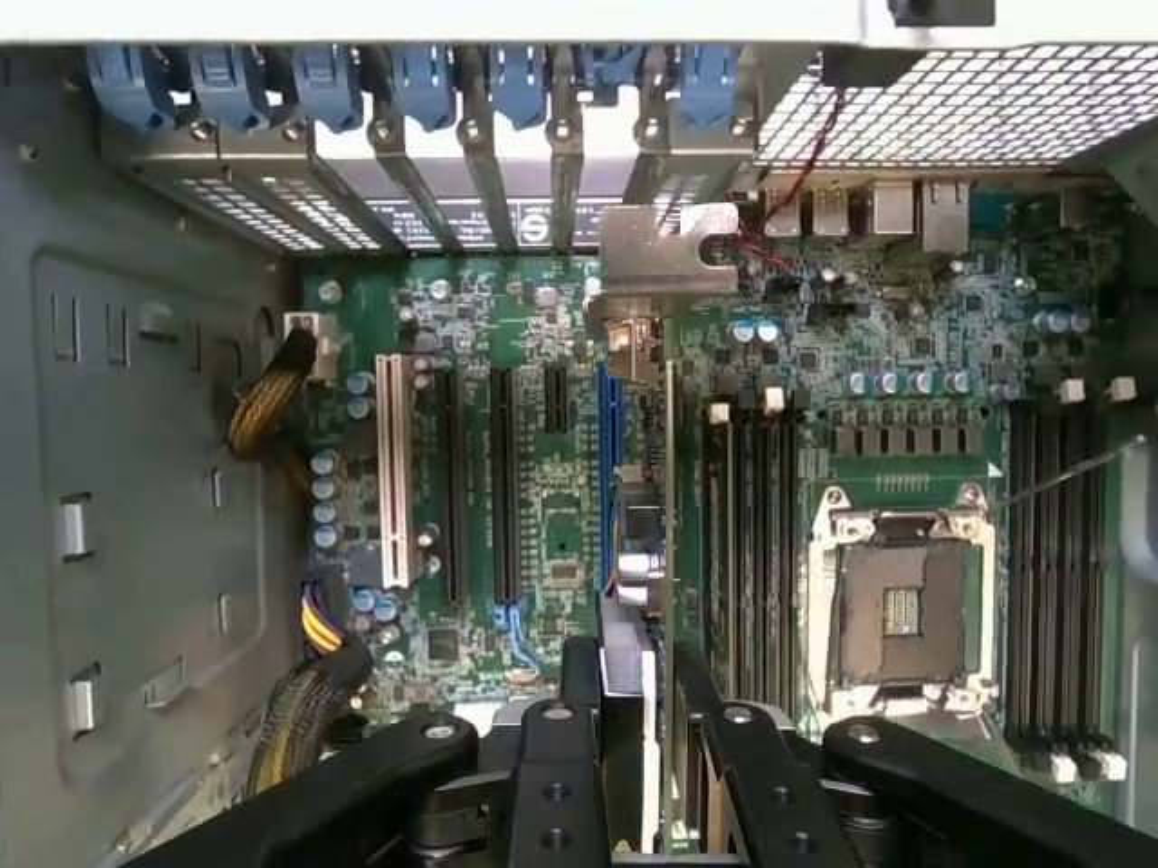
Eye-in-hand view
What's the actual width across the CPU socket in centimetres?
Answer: 7.6 cm.
